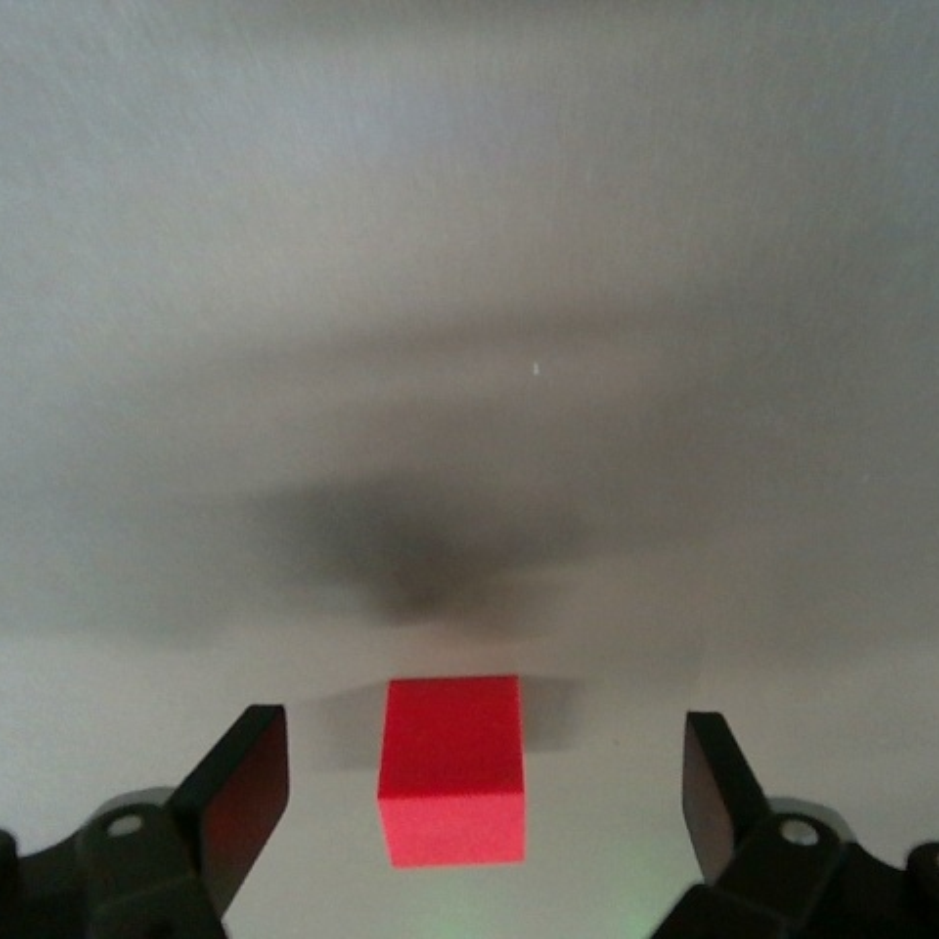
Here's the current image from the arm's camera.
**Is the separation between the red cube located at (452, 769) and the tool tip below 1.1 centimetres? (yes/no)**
no

